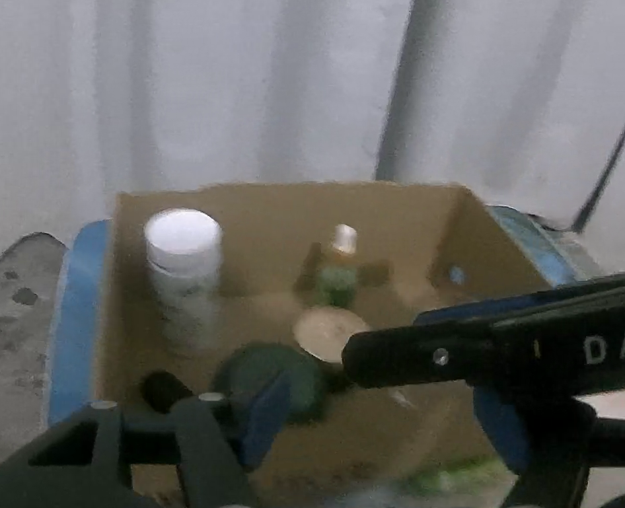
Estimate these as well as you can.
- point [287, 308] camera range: 45 cm
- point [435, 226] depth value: 46 cm
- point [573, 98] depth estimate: 117 cm
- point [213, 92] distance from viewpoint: 101 cm
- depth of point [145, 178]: 110 cm
